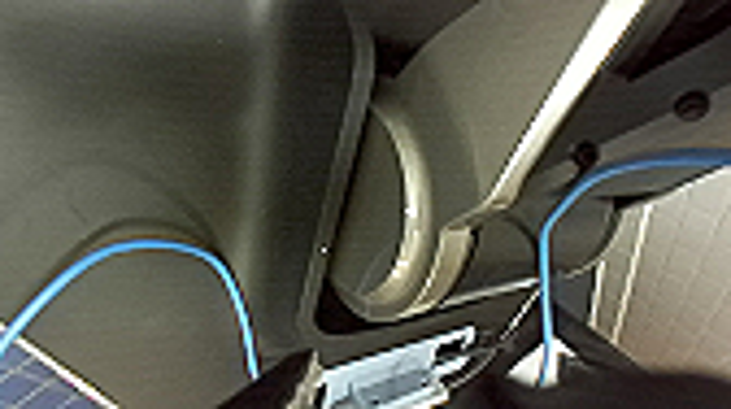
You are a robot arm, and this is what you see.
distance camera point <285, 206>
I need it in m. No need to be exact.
About 0.21 m.
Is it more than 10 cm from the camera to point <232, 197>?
Yes.
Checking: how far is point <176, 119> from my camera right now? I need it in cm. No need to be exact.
About 18 cm.
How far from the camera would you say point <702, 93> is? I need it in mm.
About 111 mm.
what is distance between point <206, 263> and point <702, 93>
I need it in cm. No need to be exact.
About 22 cm.
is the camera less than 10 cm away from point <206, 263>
No.
